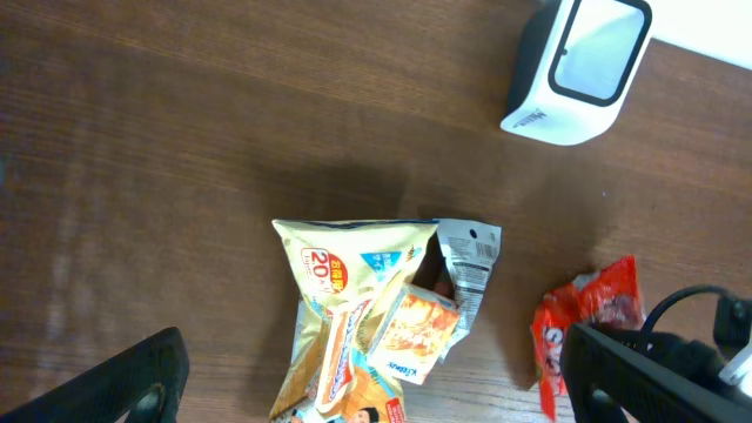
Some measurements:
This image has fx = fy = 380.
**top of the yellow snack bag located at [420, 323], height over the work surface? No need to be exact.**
It reaches 60 millimetres.

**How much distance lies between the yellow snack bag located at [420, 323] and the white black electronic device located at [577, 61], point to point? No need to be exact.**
roughly 254 millimetres

